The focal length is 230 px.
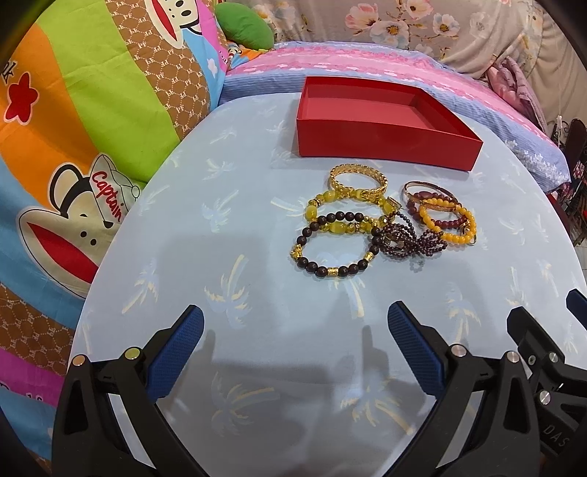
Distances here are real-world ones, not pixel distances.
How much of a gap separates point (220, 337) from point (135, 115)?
322 mm

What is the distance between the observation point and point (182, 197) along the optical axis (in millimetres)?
230

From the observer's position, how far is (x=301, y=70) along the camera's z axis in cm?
44.7

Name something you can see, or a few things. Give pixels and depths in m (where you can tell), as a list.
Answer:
- gold chain bangle [358, 182]
- bright cartoon blanket [73, 147]
- empty red box [385, 147]: 0.230 m
- dark bead bracelet [334, 250]

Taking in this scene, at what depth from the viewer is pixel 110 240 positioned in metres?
0.228

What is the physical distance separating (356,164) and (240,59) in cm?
65.6

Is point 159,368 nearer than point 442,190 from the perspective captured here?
Yes

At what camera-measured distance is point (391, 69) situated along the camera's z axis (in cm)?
50.7

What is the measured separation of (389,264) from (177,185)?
0.247 metres

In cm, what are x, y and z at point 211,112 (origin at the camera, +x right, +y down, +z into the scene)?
(-17.7, -27.4, 41.1)

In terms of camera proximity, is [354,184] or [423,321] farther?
[354,184]

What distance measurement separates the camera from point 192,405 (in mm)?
109

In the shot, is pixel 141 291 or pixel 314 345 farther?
pixel 141 291

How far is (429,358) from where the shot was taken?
6.4cm

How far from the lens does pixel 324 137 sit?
23.1cm

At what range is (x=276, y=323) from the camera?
0.478 ft

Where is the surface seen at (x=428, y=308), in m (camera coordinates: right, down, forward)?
(0.100, 0.052, 0.140)

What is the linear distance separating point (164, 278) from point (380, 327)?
0.176m
